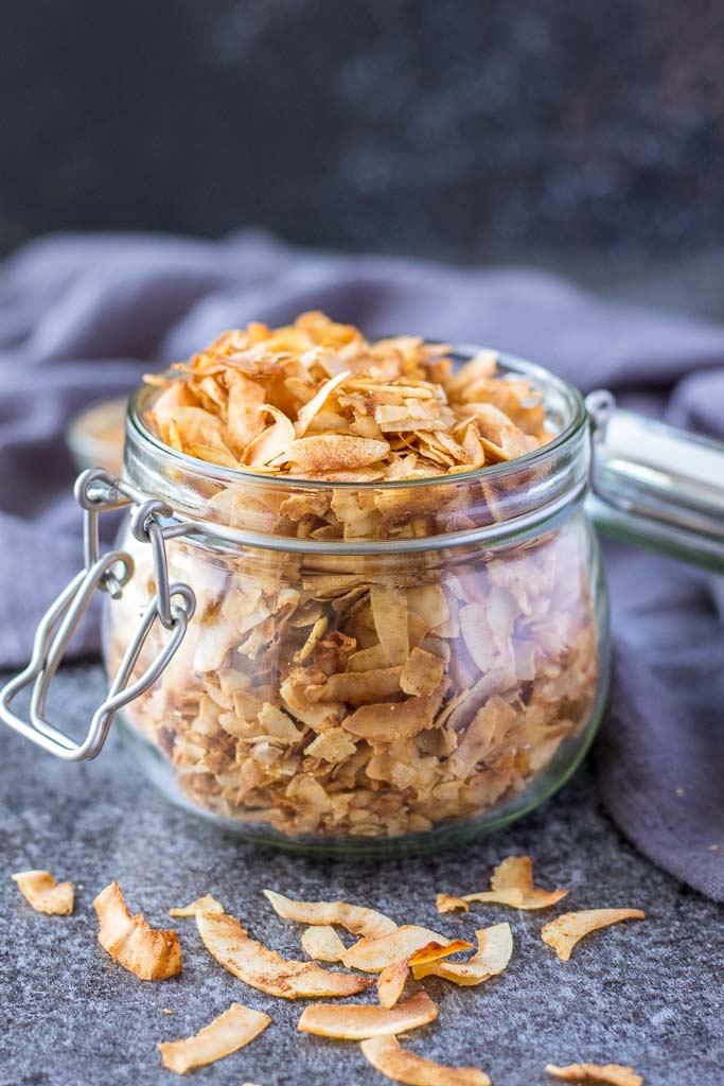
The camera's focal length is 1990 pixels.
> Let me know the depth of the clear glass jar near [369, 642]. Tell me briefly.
Around 16.6 inches.
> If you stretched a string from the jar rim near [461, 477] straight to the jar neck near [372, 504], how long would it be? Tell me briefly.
Looks like 0.8 inches.
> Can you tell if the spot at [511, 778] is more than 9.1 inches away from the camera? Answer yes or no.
yes
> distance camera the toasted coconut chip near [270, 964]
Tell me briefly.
Looks like 16.7 inches.
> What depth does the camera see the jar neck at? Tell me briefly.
Roughly 16.3 inches.
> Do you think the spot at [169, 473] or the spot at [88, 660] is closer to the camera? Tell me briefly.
The spot at [169, 473], it seems.
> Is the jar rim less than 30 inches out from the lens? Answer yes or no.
yes
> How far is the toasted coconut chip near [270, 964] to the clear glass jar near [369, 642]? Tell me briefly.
roughly 2.8 inches
